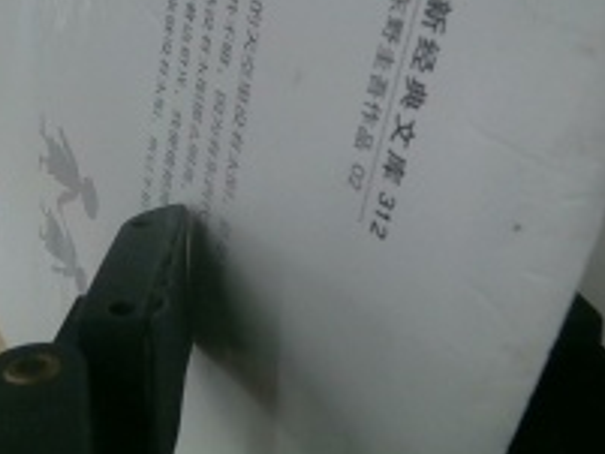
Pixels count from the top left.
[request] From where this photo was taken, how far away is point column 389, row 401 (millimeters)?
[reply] Close to 84 mm.
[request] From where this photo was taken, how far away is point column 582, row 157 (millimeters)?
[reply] Close to 65 mm.
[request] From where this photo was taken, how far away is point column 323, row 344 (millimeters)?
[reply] Close to 90 mm.
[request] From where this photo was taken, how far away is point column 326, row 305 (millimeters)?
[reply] Close to 89 mm.
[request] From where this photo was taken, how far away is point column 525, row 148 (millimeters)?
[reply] Close to 68 mm.
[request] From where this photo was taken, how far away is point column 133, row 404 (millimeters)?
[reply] Close to 74 mm.
